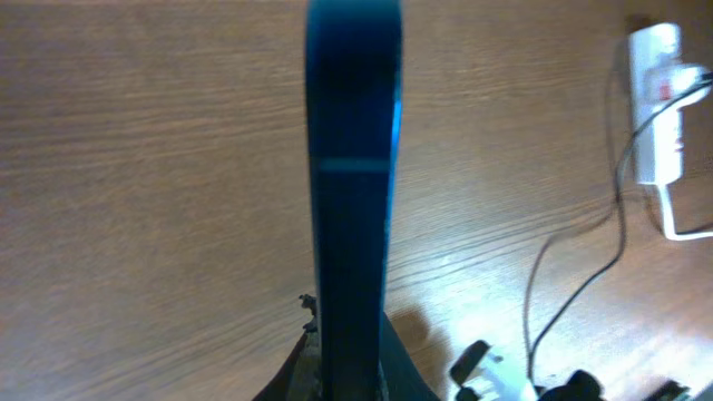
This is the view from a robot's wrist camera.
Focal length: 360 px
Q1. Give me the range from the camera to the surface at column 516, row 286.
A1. 417 mm

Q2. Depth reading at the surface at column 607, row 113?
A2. 468 mm

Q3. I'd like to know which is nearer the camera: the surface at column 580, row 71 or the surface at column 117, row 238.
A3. the surface at column 117, row 238

